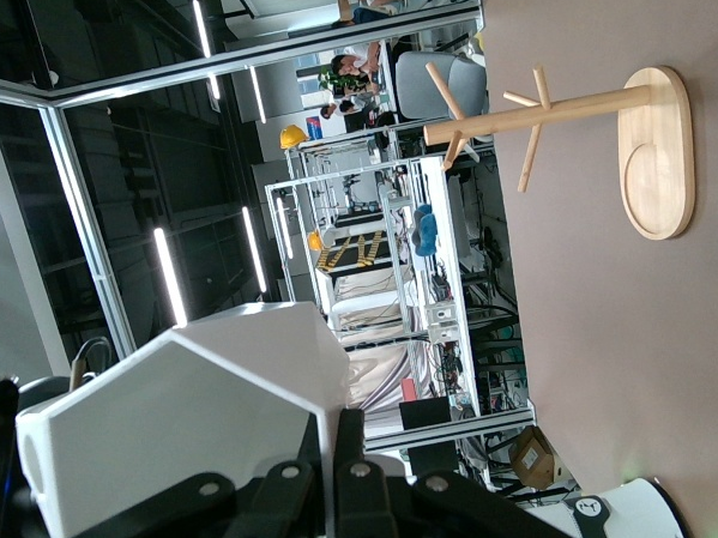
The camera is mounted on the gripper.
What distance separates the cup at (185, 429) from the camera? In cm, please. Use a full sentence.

The cup at (185, 429) appears at a camera distance of 17.5 centimeters.

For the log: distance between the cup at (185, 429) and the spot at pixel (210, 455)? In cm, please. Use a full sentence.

distance from the cup at (185, 429) to the spot at pixel (210, 455) is roughly 1.6 centimeters

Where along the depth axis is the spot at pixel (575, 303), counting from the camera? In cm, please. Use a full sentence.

The camera's distance to the spot at pixel (575, 303) comes out to 91.2 centimeters.

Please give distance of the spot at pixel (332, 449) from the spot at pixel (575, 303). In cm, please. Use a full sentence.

Measured in 3D, the distance from the spot at pixel (332, 449) to the spot at pixel (575, 303) is 89.4 centimeters.

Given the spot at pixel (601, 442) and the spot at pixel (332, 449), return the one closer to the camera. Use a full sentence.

Of the spot at pixel (601, 442) and the spot at pixel (332, 449), the lower depth value goes to the spot at pixel (332, 449).

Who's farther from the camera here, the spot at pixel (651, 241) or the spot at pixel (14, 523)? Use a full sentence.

In terms of distance to the camera, between the spot at pixel (651, 241) and the spot at pixel (14, 523) the larger belongs to the spot at pixel (651, 241).

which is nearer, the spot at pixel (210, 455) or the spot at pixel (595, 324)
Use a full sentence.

Depth-wise, of the spot at pixel (210, 455) and the spot at pixel (595, 324), the nearer is the spot at pixel (210, 455).

